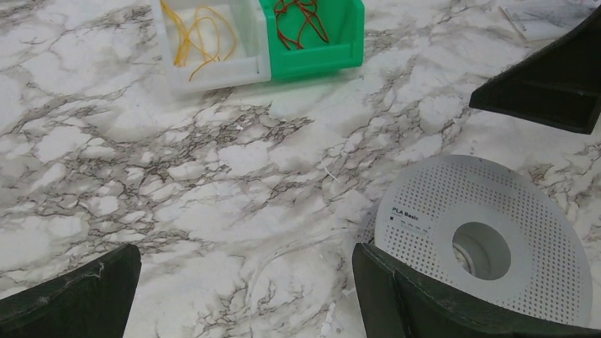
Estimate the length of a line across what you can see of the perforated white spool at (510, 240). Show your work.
Real span ≈ 19.2 cm
Endpoints: (390, 187), (590, 276)
Span in the image = √((590 − 390)² + (276 − 187)²) = 219 px
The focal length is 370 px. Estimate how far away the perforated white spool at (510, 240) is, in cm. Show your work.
Depth = focal length × real span / span in the image = 370 × 19.2 / 219 = 32.4 cm
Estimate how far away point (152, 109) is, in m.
0.44
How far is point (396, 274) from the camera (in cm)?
10.7
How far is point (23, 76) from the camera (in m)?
0.44
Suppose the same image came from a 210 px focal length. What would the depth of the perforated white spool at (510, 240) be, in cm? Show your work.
Depth = focal length × real span / span in the image = 210 × 19.2 / 219 = 18.4 cm
